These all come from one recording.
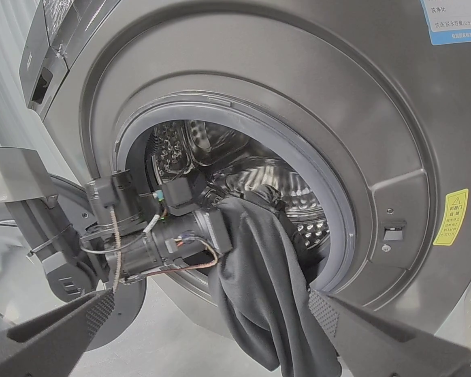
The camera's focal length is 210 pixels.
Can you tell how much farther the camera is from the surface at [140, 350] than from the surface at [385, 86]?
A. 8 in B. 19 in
B.
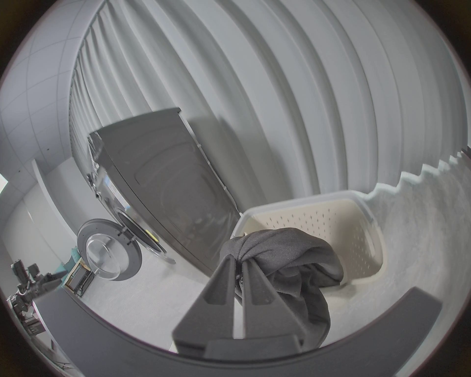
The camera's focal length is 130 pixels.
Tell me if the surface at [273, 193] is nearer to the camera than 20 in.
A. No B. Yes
A.
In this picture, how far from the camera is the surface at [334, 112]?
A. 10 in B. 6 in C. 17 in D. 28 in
C.
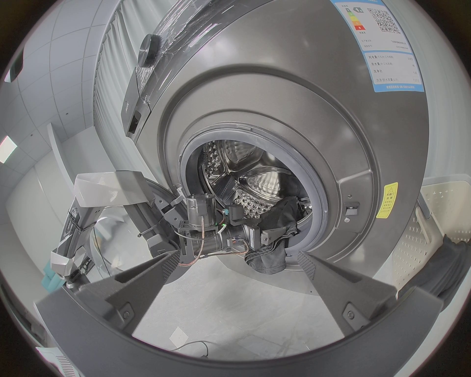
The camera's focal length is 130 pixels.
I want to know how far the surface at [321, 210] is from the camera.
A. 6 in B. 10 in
A.
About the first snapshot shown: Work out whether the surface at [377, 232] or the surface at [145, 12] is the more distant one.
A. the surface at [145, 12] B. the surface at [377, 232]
B.
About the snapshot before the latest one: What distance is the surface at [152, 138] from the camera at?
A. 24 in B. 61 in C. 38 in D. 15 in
D.
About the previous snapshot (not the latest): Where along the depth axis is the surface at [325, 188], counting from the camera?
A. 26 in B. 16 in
A.
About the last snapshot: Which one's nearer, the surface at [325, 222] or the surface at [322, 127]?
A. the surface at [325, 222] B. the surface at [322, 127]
B.
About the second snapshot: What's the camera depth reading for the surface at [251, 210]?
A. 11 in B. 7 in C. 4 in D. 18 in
D.
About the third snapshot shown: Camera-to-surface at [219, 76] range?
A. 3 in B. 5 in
B.
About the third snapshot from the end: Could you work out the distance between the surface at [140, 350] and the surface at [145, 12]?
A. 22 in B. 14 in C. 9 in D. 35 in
D.
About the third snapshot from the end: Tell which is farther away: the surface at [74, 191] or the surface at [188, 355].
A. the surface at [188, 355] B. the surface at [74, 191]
A.
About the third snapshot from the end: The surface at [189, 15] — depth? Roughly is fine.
5 in
